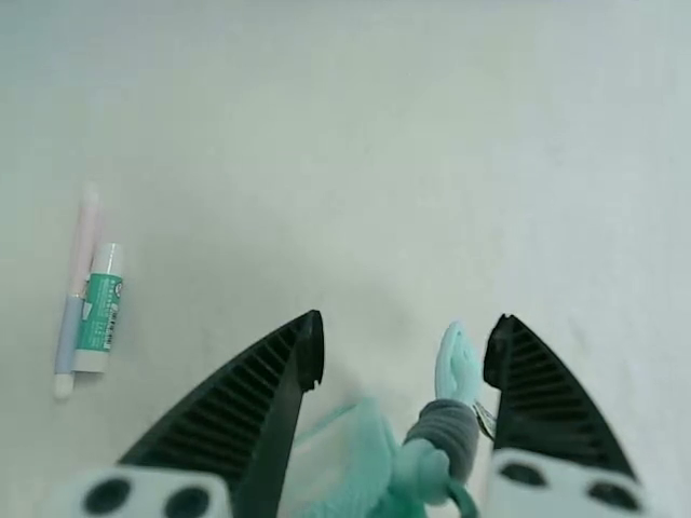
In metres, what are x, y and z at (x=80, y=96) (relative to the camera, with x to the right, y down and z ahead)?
(-0.194, -0.114, 0.342)

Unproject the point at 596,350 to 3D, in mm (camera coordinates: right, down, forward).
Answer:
(138, 52, 282)

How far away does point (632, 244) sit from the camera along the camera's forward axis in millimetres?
292

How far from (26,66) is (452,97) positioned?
1.006ft

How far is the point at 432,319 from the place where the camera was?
0.947 ft

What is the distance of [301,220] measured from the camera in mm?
310

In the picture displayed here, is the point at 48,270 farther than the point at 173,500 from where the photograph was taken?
Yes

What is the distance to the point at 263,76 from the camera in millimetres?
336

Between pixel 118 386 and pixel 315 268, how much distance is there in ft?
0.450

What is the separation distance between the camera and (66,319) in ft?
0.981

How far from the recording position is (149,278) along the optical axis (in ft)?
1.007

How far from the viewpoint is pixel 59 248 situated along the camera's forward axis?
1.036ft

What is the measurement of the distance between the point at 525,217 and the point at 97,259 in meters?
0.268

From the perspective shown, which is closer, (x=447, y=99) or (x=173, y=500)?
(x=173, y=500)

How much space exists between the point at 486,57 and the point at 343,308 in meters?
0.192

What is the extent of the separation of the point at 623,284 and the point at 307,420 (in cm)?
20.1

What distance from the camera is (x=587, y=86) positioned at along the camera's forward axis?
1.039ft

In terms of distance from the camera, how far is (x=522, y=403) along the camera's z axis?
0.092 meters

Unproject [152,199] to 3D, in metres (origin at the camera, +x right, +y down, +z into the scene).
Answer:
(-0.134, -0.040, 0.320)

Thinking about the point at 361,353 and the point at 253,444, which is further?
the point at 361,353

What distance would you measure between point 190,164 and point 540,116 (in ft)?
0.757
